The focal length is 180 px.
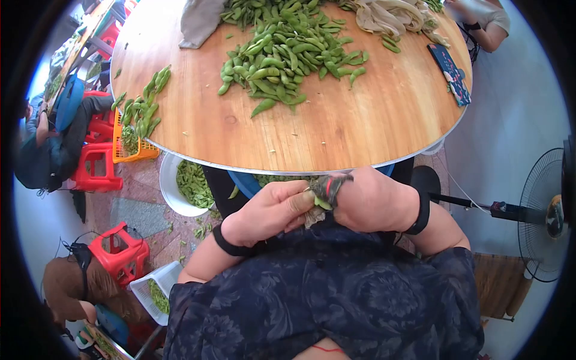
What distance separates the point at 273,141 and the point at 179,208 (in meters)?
0.67

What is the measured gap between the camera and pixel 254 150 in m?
0.26

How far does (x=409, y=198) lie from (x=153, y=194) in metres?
1.37

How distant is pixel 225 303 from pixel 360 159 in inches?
10.59

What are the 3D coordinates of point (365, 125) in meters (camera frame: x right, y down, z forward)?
(0.110, -0.088, 0.262)

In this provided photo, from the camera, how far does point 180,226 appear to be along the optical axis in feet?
3.30

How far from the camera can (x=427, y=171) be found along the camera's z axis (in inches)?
41.70

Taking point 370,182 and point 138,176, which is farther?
point 138,176

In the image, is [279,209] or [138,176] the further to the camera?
[138,176]

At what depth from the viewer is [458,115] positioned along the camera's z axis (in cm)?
27.0

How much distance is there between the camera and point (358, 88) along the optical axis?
25.8cm

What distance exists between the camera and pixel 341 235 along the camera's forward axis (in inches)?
12.00

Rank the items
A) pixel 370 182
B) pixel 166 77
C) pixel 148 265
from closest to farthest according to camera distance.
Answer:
pixel 370 182, pixel 166 77, pixel 148 265

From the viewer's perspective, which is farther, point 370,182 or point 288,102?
point 288,102

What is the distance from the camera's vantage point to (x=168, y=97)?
0.797ft

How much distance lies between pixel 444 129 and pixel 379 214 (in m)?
0.27

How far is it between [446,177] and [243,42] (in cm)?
147.9

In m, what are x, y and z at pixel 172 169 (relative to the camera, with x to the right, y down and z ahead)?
(-0.561, -0.059, 0.707)

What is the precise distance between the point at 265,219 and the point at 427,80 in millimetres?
404

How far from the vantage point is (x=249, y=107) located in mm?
253

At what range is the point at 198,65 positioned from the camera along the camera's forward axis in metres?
0.24

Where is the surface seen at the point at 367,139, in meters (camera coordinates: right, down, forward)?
(0.111, -0.066, 0.264)

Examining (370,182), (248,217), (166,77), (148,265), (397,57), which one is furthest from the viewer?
(148,265)
